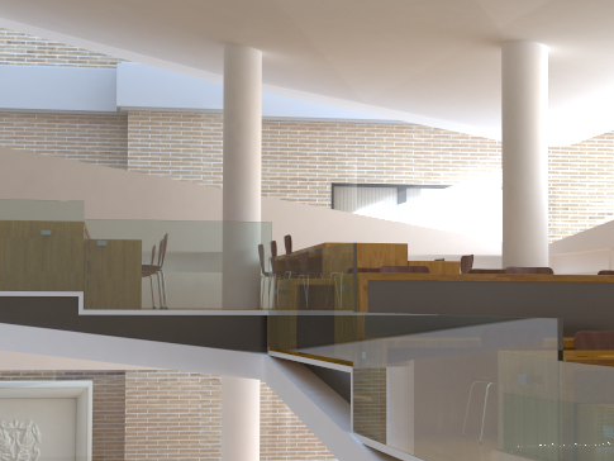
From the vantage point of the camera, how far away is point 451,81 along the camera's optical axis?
1261 centimetres

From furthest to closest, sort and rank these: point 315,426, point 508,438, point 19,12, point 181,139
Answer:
1. point 181,139
2. point 19,12
3. point 315,426
4. point 508,438

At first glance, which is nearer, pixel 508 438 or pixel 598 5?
pixel 508 438

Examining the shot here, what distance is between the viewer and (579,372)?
14.1 feet

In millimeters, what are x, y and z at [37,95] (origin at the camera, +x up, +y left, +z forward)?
(1692, 3389, 14118)

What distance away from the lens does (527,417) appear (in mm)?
4721

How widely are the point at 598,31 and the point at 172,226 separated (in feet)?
13.4

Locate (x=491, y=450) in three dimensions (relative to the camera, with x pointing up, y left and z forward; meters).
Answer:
(-0.99, -0.84, 5.07)

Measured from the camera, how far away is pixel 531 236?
1039 centimetres

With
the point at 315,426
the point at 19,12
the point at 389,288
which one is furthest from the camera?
the point at 19,12

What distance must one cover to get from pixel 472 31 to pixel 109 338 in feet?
14.2

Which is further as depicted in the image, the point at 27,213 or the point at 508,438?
the point at 27,213

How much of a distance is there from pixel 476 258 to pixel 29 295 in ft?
23.7

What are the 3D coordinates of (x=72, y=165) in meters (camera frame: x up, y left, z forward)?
(0.81, 2.90, 13.90)

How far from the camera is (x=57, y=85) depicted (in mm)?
14166

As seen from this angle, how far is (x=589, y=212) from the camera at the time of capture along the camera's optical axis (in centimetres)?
1355

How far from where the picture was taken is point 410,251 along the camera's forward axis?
14.6 m

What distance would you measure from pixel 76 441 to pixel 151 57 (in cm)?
494

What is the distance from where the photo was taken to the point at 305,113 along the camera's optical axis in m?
14.7

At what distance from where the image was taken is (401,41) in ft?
36.5

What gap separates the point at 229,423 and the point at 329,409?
180 inches

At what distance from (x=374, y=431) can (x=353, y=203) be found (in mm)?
8118

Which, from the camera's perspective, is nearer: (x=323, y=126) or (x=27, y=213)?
(x=27, y=213)
